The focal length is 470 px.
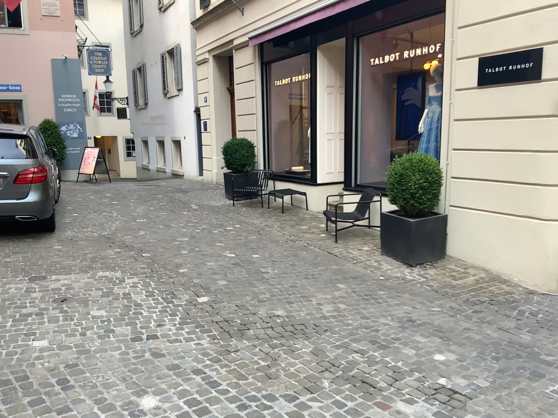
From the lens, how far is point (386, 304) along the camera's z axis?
15.3ft

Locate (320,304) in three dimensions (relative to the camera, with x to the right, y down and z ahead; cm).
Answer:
(45, 93, 451)

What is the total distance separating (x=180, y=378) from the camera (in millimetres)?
2895

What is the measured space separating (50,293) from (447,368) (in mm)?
3465

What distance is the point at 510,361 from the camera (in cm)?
353

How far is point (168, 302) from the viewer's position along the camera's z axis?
4266 millimetres

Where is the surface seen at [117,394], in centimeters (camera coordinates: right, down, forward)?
(-90, 106, 268)

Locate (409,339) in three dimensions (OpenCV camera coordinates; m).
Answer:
(1.11, 1.07, 3.81)

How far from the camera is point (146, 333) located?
3562mm

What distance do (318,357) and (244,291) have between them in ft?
5.01

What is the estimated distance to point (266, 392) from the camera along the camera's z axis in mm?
2797

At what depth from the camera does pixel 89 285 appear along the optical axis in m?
4.62

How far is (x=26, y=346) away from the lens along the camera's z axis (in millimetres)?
3193

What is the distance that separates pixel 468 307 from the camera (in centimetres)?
482
